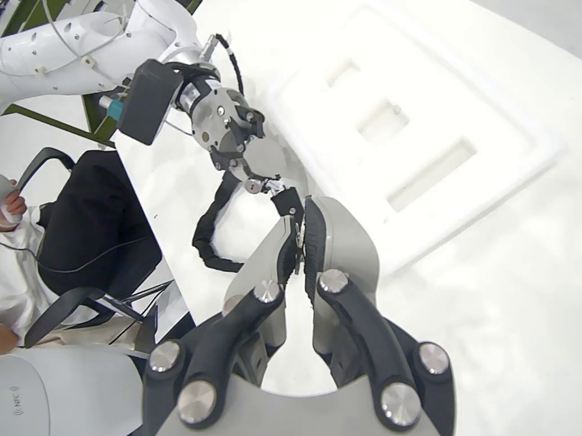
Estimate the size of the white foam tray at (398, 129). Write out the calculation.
True span: about 21.8 cm
Edge pixels: (317, 185), (476, 67)
Span in pixels = sqrt((476 - 317)^2 + (185 - 67)^2) = 198 px
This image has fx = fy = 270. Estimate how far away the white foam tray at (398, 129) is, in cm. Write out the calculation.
Distance = focal length * true span / span in pixels = 270 * 21.8 / 198 = 29.7 cm
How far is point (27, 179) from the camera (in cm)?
79.7
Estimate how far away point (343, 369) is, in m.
0.080
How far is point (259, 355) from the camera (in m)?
0.082
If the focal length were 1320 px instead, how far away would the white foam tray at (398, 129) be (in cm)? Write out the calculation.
Distance = focal length * true span / span in pixels = 1320 * 21.8 / 198 = 145.3 cm
